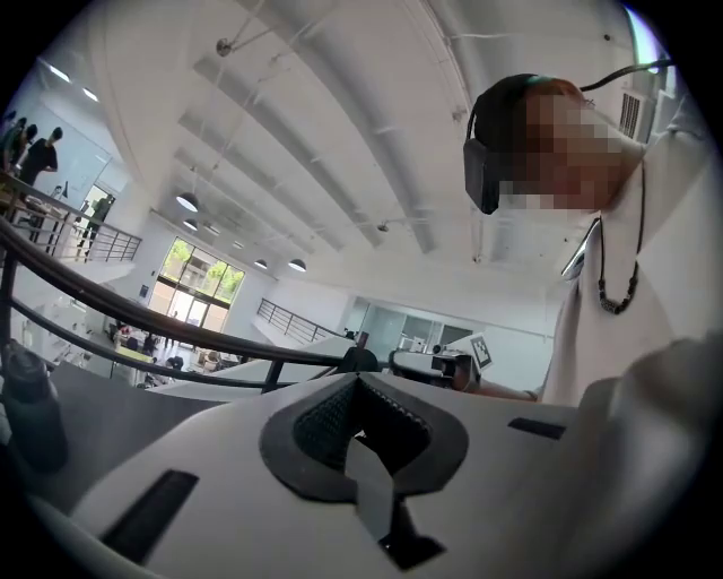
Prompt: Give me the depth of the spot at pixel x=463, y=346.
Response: approximately 281 mm

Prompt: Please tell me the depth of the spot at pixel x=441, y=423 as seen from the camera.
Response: approximately 55 mm

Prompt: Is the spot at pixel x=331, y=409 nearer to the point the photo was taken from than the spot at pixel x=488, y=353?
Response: yes

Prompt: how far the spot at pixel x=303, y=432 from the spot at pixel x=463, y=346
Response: approximately 310 mm

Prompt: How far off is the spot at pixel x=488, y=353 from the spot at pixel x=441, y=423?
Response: approximately 316 mm

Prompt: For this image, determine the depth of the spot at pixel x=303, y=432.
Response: approximately 62 mm

